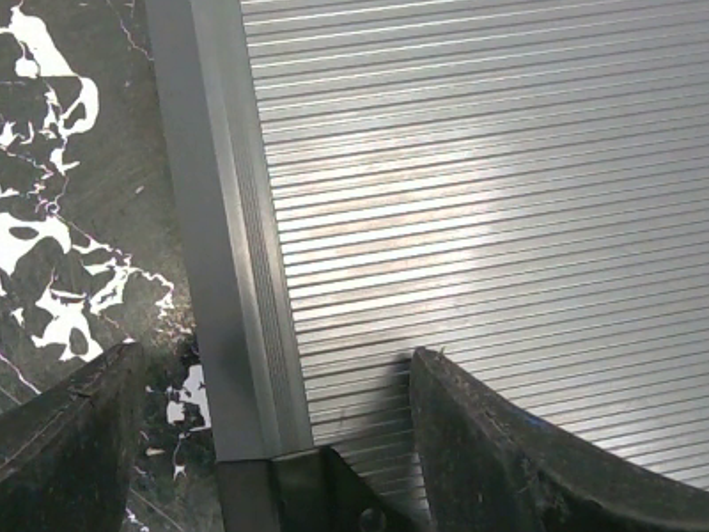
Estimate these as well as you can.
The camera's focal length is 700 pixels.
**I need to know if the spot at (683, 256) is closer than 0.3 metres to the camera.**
Yes.

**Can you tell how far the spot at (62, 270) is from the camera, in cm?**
Approx. 23.4 centimetres.

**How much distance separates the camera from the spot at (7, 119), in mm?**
Approx. 235 millimetres.

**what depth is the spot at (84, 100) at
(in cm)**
Approx. 24.1 centimetres.

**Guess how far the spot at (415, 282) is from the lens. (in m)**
Approx. 0.154 metres.

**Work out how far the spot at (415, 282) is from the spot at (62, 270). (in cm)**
Approx. 14.0 centimetres.

